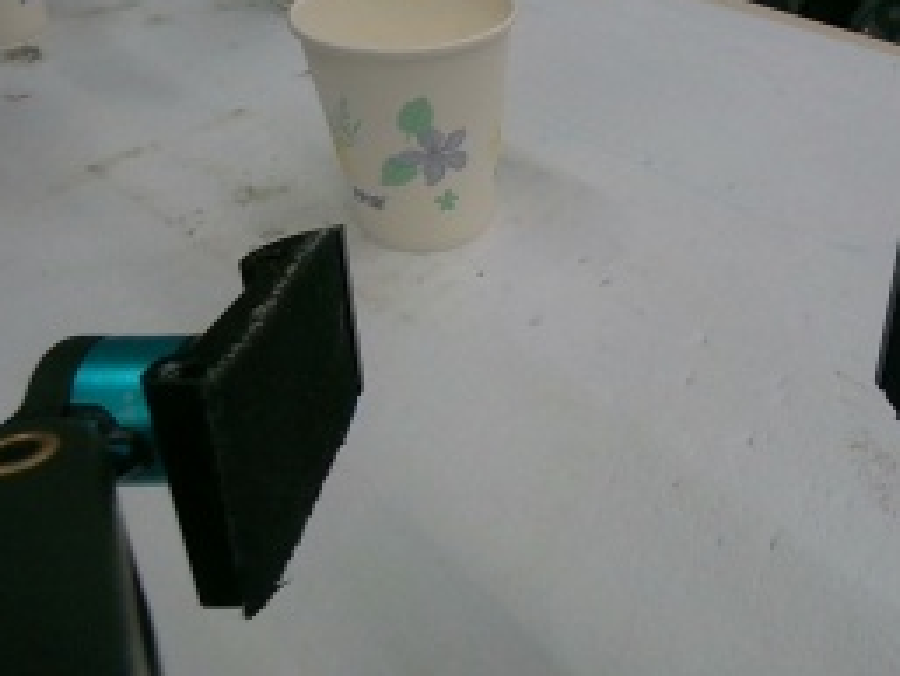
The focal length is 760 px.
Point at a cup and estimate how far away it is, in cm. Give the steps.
Position in the image: (407, 138)
Edge pixels: (323, 112), (502, 112)
Size in the image = 502 − 323 = 179 px
Real size ≈ 5.8 cm
Distance = focal length × real size ÷ size in the image = 760 × 5.8 ÷ 179 = 24.6 cm
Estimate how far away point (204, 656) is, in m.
0.167
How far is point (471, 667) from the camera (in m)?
0.167
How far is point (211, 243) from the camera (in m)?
0.280
